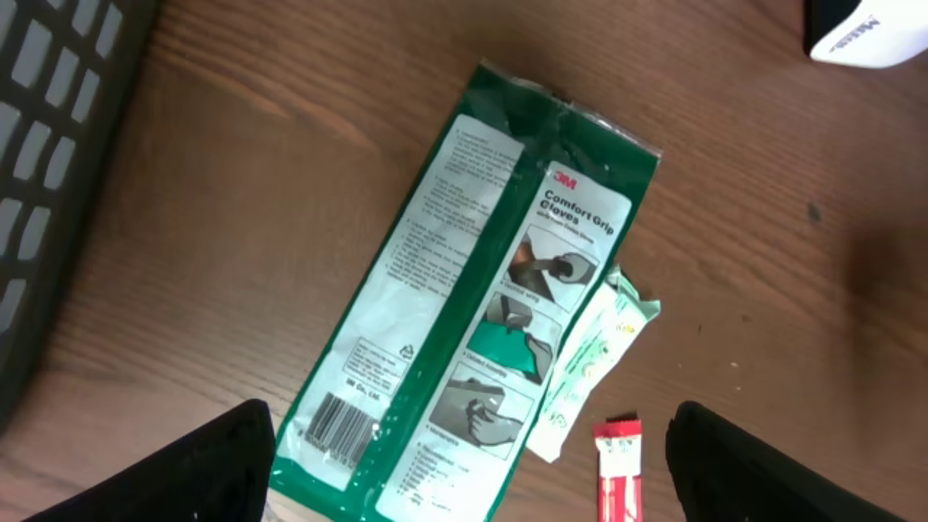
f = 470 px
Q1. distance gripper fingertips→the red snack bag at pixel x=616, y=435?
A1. Approx. 0.259 m

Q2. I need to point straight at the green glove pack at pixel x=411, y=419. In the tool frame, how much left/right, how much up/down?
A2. Left by 0.032 m, down by 0.133 m

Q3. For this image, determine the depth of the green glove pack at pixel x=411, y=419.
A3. Approx. 0.276 m

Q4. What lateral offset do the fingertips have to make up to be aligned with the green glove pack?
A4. Left by 0.032 m

